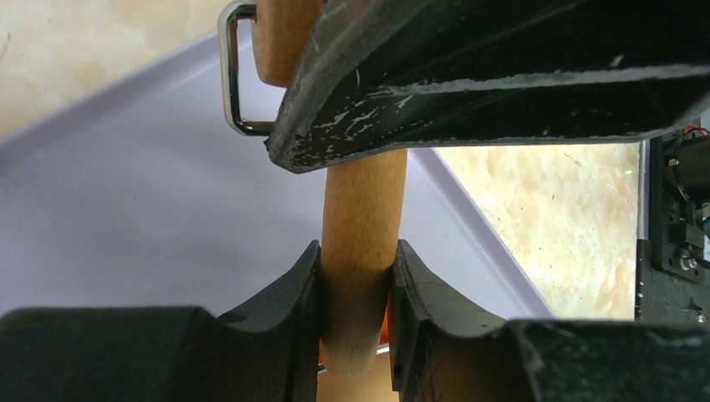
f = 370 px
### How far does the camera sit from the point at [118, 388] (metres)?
0.030 m

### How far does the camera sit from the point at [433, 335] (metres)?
0.061 m

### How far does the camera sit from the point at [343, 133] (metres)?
0.077 m

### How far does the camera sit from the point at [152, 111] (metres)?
0.165 m

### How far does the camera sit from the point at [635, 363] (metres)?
0.031 m

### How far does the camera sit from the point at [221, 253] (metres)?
0.169 m

